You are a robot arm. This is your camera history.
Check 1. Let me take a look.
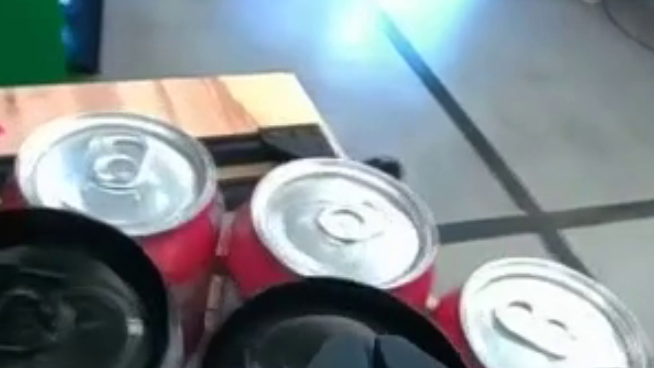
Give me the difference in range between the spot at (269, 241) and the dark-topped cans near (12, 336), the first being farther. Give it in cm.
7.7 cm
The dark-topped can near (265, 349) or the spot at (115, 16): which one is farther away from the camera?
the spot at (115, 16)
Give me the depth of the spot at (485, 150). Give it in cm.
221.4 cm
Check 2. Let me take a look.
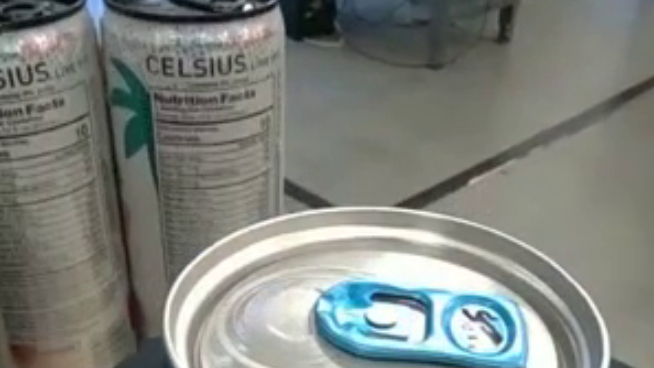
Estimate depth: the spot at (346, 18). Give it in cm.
377.1 cm
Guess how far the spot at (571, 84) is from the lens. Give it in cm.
318.3 cm
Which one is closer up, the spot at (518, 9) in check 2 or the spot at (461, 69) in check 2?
the spot at (461, 69) in check 2
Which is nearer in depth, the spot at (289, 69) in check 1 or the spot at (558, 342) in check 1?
the spot at (558, 342) in check 1
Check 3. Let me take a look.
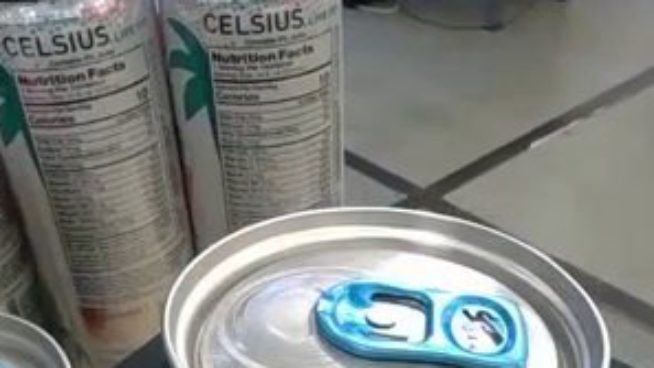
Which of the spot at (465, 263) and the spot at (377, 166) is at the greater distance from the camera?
the spot at (377, 166)
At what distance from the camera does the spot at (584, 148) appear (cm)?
235.5 cm
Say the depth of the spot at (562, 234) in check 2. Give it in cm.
217.5 cm
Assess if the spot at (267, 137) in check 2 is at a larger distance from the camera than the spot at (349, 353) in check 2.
yes
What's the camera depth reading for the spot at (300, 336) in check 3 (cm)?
8.5 cm
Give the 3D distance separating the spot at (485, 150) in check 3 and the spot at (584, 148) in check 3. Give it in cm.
32.0 cm
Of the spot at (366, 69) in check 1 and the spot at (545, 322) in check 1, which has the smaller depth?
the spot at (545, 322) in check 1
